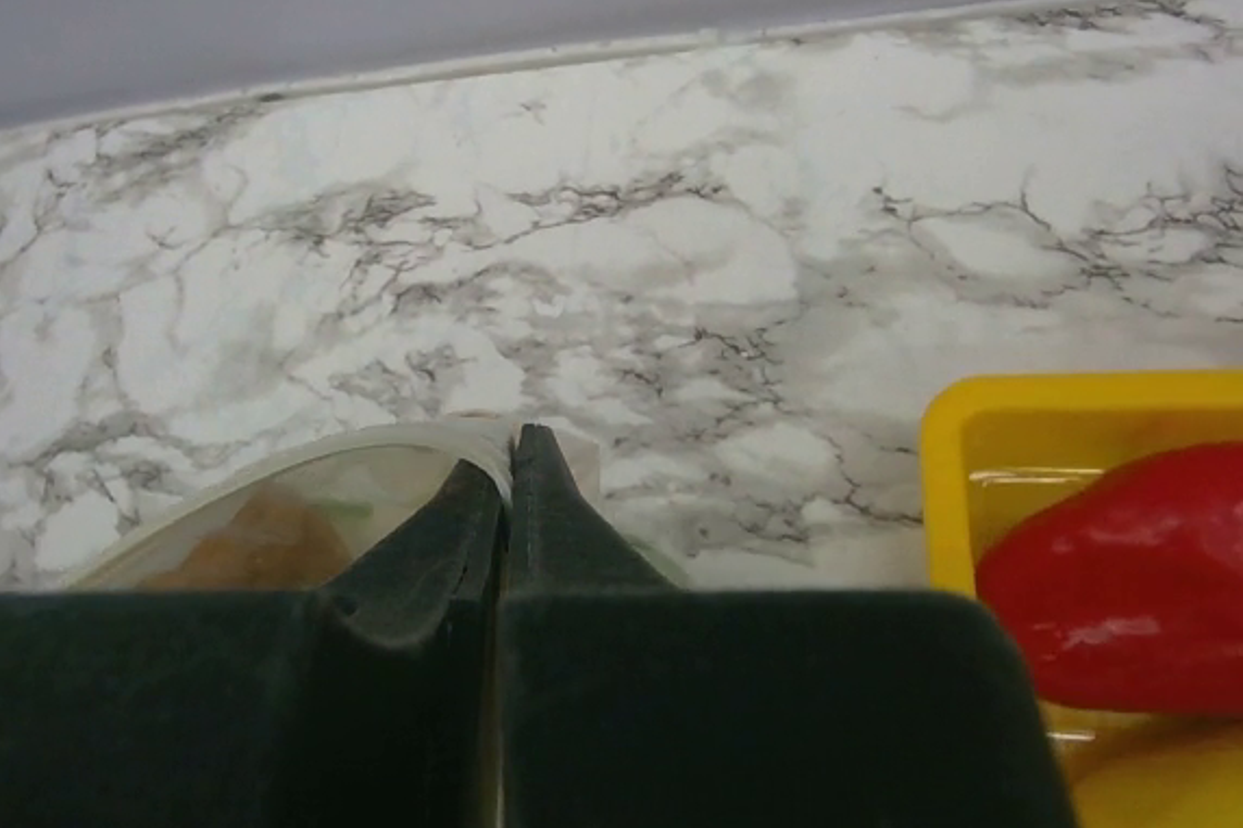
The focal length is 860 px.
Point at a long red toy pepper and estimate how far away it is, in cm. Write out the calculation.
Position in the image: (1115, 585)
Opposite edges: (1109, 472), (1109, 709)
Size in the image = 709 − 472 = 237 px
Actual size ≈ 6.3 cm
Distance = focal length × actual size / size in the image = 860 × 6.3 / 237 = 22.9 cm
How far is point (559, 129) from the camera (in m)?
0.41
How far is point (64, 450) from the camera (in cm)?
45.2
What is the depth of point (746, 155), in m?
0.37
